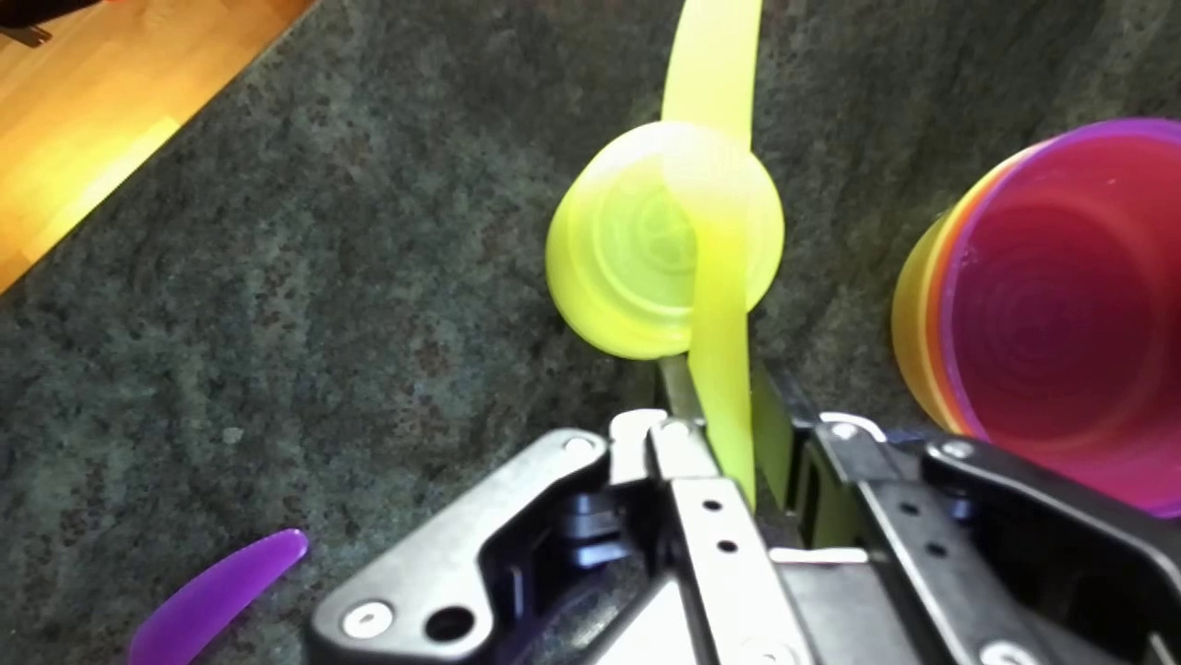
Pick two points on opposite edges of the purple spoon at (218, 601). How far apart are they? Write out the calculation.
True size ≈ 2.1 cm
Edges: (196, 577), (234, 618)
Size in pixels = sqrt((234 - 196)^2 + (618 - 577)^2) = 56 px
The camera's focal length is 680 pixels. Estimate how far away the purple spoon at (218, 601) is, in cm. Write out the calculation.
Depth = focal length * true size / size in pixels = 680 * 2.1 / 56 = 25.5 cm
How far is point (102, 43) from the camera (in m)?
1.144
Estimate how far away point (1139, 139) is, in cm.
20.5
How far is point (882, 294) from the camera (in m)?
0.260
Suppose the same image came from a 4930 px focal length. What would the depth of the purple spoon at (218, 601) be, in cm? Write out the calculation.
Depth = focal length * true size / size in pixels = 4930 * 2.1 / 56 = 184.9 cm
